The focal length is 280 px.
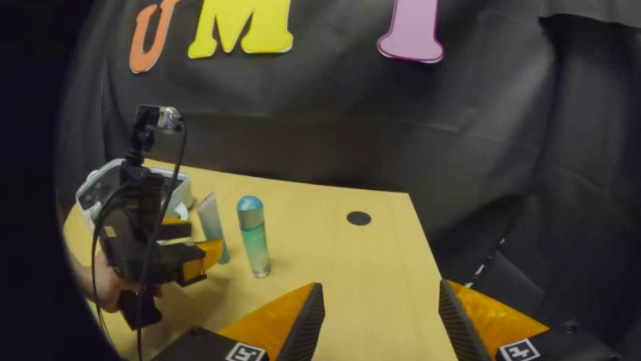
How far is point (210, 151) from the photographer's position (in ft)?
2.359

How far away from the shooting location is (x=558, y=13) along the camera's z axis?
14.89 inches

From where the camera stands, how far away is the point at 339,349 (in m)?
0.271

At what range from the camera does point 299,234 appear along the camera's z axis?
49.7cm

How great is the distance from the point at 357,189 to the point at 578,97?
0.644m

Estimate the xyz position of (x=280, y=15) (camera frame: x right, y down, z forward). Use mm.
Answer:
(-118, -427, 525)

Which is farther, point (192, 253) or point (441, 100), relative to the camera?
point (441, 100)

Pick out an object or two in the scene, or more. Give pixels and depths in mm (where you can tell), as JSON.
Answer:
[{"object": "tube", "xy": [210, 226], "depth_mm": 358}, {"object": "bottle", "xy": [253, 236], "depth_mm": 335}, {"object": "suitcase", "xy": [97, 182]}]

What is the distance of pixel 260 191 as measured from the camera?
2.128ft

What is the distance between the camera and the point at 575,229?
1.446ft

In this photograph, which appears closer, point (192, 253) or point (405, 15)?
point (192, 253)

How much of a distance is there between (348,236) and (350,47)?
1.445 feet

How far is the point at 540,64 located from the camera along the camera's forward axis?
1.549 ft

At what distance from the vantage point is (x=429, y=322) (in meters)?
0.297

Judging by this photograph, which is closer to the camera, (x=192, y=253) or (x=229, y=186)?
(x=192, y=253)

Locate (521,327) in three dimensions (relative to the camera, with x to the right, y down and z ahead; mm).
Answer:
(72, 69, 70)

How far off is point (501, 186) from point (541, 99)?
0.302 m

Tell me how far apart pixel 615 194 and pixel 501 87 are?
16.38 inches
